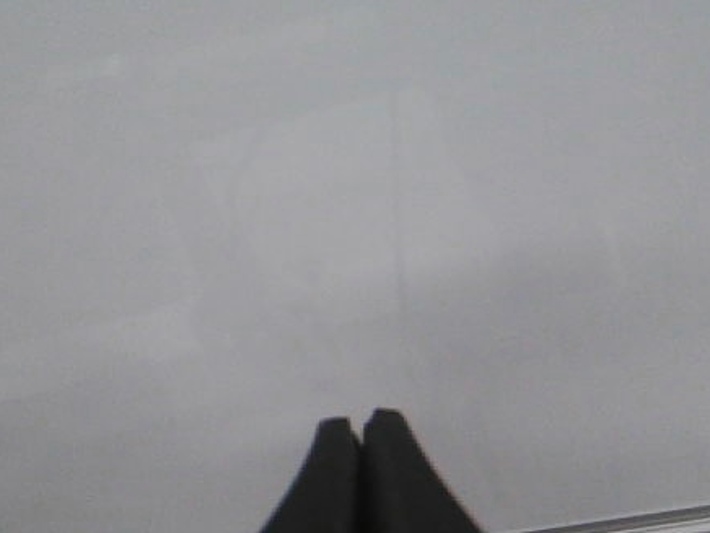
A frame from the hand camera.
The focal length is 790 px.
Between the rail seen at (688, 527) and pixel (35, 256), how far is it?
I'd say 0.261 m.
Quick one: depth of the rail seen at (688, 527)?
0.304 m or so.
Which is further off, pixel (85, 204) or pixel (554, 530)?
That would be pixel (554, 530).
